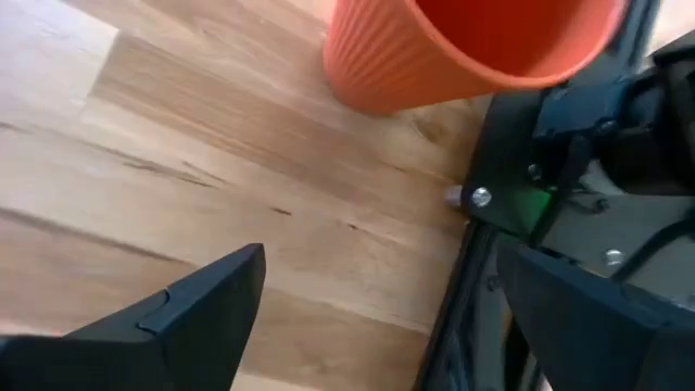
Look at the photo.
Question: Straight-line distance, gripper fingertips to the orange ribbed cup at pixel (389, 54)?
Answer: I estimate 6.2 cm.

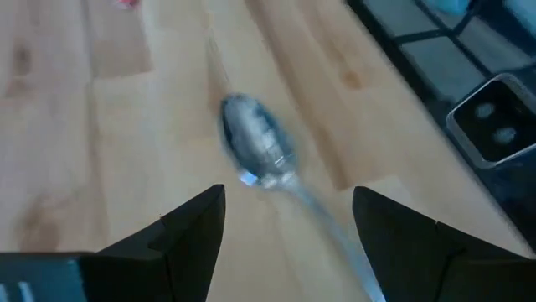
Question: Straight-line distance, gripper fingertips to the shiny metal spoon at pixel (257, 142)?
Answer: I estimate 5.9 cm.

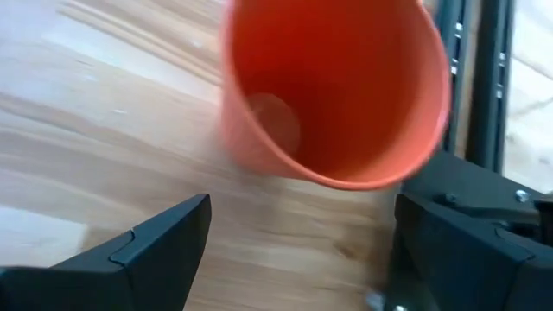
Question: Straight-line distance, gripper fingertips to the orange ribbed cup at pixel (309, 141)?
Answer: I estimate 7.4 cm.

